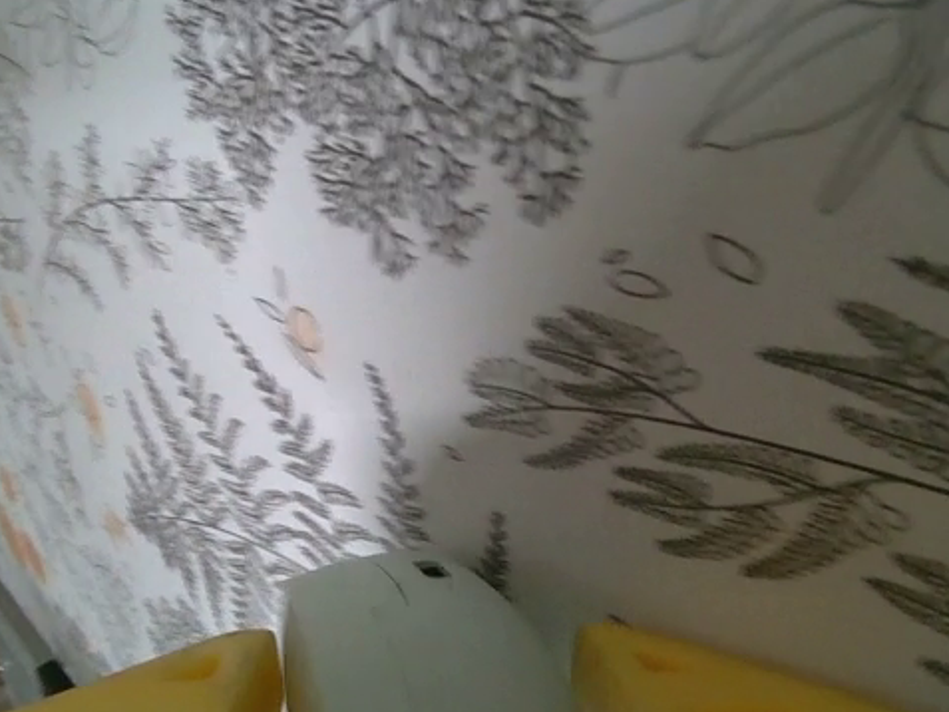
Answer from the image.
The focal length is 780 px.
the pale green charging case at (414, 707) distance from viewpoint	0.079 m
